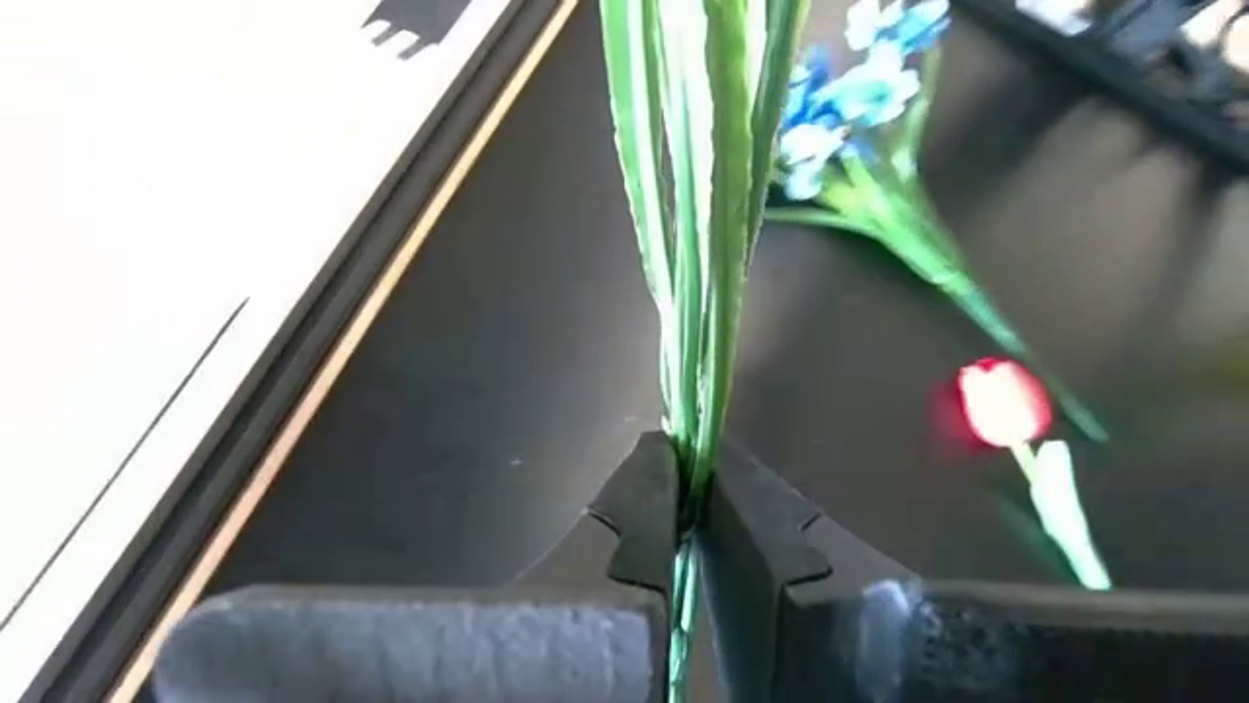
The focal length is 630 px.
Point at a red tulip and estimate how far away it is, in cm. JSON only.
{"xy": [1007, 411], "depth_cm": 33.5}
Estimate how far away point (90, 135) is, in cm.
29.0
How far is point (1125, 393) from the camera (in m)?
0.39
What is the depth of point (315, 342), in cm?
27.6
